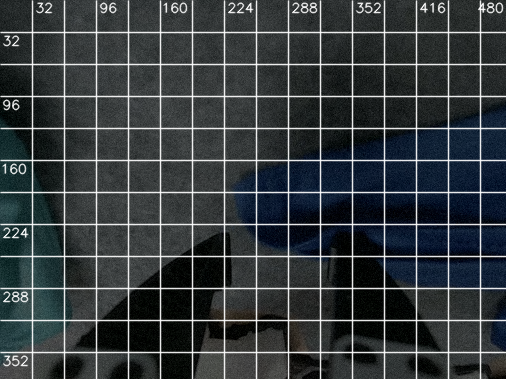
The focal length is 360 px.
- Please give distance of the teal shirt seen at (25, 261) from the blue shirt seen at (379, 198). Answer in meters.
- 0.150 metres
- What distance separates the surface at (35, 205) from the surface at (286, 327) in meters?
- 0.161 metres
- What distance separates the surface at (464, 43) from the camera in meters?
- 0.101 metres
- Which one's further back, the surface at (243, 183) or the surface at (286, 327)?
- The surface at (286, 327)
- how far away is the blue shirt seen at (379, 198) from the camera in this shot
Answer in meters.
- 0.137 metres
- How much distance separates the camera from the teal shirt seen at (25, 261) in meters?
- 0.155 metres
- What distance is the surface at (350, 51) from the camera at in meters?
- 0.103 metres
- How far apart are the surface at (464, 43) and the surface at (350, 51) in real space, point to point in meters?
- 0.032 metres
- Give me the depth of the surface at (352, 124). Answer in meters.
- 0.120 metres
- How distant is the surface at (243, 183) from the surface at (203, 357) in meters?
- 0.105 metres
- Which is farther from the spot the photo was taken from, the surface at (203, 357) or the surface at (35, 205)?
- The surface at (203, 357)
